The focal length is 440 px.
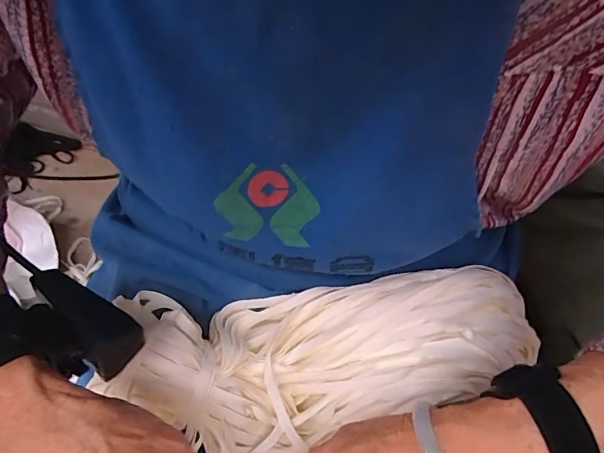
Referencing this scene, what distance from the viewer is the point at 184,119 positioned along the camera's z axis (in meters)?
0.239

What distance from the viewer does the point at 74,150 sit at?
98.6 centimetres

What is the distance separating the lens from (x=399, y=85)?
21.3 cm

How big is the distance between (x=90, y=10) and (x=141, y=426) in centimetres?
19.2

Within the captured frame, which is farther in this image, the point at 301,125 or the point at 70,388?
the point at 301,125

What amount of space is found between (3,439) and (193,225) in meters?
0.175

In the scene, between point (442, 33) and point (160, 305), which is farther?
point (160, 305)

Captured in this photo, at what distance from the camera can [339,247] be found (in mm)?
300

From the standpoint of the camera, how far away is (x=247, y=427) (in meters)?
0.317

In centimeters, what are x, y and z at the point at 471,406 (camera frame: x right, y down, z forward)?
(8.9, 9.6, 23.6)

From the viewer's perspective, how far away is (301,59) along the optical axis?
207 mm

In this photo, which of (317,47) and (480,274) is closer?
(317,47)

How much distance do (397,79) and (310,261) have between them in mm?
139

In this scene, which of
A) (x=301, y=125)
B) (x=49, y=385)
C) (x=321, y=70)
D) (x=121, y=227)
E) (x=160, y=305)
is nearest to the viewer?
(x=49, y=385)

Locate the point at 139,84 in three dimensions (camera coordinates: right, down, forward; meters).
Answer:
(-0.085, -0.073, 0.229)

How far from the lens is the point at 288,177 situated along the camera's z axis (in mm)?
270

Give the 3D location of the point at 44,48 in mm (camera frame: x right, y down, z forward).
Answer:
(-136, -93, 231)

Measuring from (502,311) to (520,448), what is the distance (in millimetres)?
152

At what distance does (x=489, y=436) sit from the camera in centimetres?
22.4

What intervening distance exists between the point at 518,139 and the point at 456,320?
14.3cm

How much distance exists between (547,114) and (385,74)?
0.083m

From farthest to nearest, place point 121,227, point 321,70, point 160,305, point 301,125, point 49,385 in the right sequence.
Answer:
point 121,227
point 160,305
point 301,125
point 321,70
point 49,385

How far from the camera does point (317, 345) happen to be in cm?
33.1
